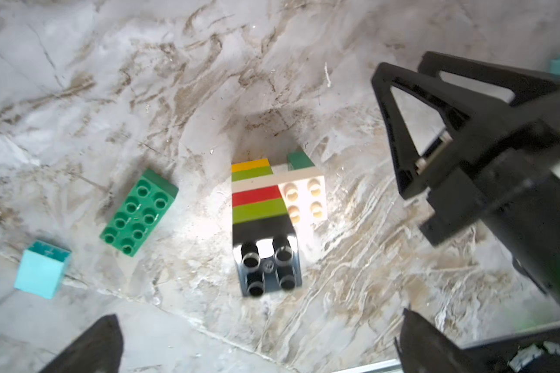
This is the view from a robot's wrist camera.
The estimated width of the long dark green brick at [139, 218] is 3 centimeters.
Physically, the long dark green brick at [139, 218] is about 7 centimeters in length.
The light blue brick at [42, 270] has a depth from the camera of 25 centimeters.
